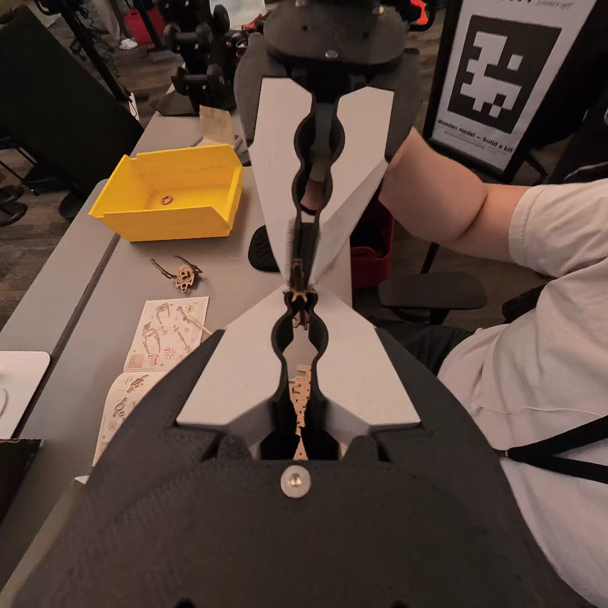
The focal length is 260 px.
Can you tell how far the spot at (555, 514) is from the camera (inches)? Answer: About 11 in.
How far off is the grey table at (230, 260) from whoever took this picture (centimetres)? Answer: Maybe 57 cm.
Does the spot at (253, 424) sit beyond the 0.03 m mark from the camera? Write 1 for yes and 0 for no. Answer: 1
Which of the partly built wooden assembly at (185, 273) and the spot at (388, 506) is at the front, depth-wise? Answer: The nearer one is the spot at (388, 506).
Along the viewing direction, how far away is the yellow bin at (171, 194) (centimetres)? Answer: Looks like 71 cm.
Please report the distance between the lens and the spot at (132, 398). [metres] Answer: I'd say 0.43 m.
